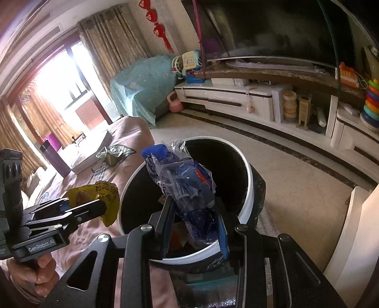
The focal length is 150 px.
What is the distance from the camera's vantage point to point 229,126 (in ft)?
3.726

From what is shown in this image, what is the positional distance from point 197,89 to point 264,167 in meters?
0.911

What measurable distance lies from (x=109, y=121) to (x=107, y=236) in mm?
2799

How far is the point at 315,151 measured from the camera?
65.0cm

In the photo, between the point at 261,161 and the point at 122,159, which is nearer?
the point at 122,159

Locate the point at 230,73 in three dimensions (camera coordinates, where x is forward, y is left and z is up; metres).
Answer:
(0.833, -0.261, 0.599)

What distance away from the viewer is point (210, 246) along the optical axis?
4.49 inches

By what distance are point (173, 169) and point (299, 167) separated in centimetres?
81.0

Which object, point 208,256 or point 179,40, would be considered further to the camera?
point 179,40

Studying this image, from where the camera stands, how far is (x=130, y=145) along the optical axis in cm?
38.5

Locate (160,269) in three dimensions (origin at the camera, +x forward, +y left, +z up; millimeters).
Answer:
(156, 45, -147)

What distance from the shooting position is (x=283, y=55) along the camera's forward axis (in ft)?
1.906

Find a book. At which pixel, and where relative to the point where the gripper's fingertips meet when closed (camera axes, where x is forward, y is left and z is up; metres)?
(90,156), offset (0.279, 0.350, 0.057)

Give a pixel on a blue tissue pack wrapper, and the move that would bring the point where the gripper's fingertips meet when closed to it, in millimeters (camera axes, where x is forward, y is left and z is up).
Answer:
(187, 187), offset (-20, 5, 18)

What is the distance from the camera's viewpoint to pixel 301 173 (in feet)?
2.033

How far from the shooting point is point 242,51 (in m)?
0.799

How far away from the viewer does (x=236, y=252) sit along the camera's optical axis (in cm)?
6.4

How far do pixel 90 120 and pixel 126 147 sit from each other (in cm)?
368.5

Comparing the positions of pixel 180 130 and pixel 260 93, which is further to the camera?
pixel 180 130

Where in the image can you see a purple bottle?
(55,158)

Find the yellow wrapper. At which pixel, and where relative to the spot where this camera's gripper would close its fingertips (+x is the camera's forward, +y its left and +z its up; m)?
[101,191], offset (0.026, 0.114, 0.000)
